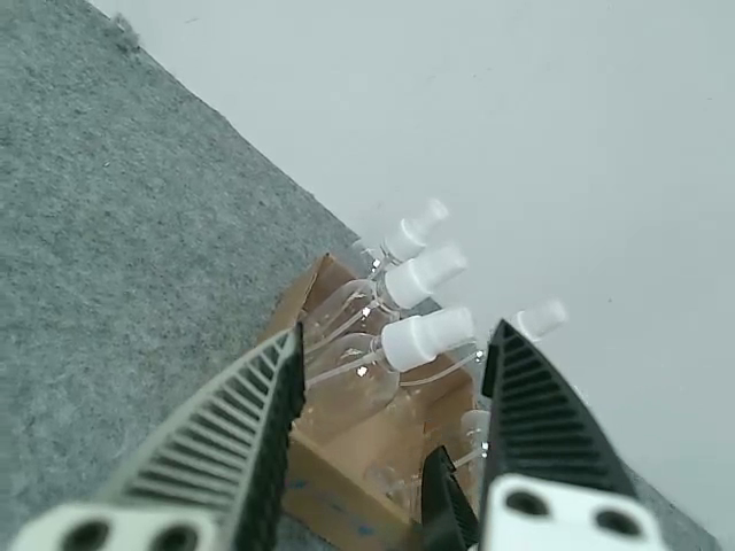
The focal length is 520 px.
How far does the point at column 108, row 394 lie from the point of view of this shot? Reply in plain English.
Somewhere near 269 millimetres.

From the camera, how far is the point at column 594, row 364? Reply in plain English.
That's 626 millimetres.

Taking 700 millimetres as the threshold, is the point at column 673, row 247 beyond it from the camera?
no

Range to the point at column 296, row 142? Reply in plain English.
It's about 570 millimetres away.

What is the true 3D distance from the point at column 673, row 247 to the point at column 717, row 239? Reply in plain English.
Around 39 millimetres, point to point.

